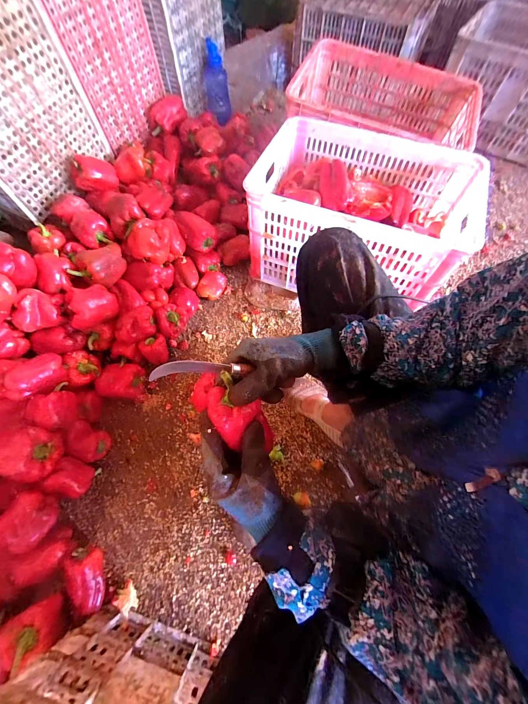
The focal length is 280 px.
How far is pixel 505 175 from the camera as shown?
1102 mm

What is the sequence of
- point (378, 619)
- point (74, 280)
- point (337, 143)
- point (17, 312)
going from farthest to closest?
point (337, 143) → point (74, 280) → point (17, 312) → point (378, 619)

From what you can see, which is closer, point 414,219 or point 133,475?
point 133,475

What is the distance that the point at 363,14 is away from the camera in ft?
3.651

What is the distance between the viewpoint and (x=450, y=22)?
1.275m

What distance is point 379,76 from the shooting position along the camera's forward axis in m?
0.879

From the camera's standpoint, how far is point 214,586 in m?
0.585

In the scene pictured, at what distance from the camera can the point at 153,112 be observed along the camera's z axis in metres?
1.024

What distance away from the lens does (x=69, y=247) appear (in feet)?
2.411

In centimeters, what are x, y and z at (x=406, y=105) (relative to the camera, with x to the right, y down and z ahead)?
(47.8, -82.6, 93.3)

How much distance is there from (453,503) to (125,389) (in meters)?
0.690

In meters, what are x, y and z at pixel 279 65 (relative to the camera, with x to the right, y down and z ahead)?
(0.072, -1.332, 1.295)

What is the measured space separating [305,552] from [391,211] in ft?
2.713

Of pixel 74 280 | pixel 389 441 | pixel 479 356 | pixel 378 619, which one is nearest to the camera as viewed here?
pixel 378 619

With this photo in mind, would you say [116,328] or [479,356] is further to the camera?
[116,328]

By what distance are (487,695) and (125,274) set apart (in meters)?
0.906

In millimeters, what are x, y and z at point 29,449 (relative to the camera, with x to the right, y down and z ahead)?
(-464, 192, 551)

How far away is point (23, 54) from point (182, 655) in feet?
4.372

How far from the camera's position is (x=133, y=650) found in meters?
0.473

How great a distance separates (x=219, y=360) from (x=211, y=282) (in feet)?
0.824

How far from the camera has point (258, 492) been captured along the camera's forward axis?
1.010ft

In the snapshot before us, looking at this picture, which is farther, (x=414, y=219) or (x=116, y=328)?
(x=414, y=219)

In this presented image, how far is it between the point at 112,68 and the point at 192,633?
1.525 meters
